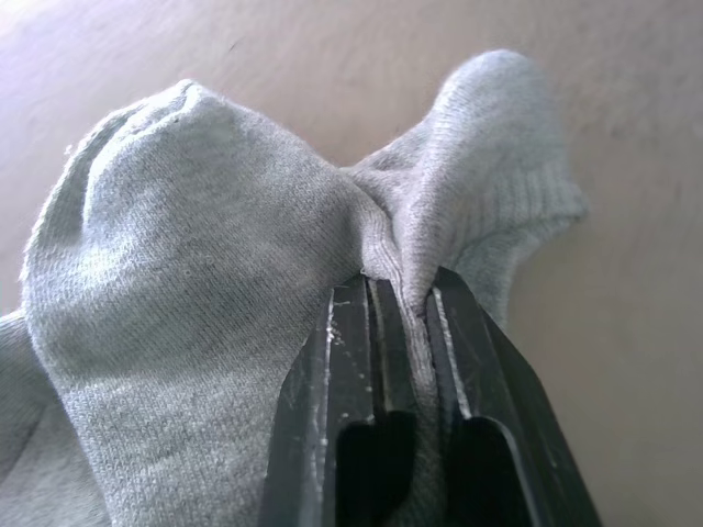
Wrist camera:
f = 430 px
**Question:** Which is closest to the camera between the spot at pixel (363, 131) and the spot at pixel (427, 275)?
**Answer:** the spot at pixel (427, 275)

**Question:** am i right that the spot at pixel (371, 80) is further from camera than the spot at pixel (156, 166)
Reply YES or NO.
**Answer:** YES

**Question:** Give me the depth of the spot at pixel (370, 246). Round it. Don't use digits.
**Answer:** four inches

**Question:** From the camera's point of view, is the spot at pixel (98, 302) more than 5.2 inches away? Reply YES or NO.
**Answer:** NO

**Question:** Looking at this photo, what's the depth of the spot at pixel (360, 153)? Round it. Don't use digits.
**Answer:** four inches

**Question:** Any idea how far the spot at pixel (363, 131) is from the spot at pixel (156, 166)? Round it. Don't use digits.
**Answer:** two inches

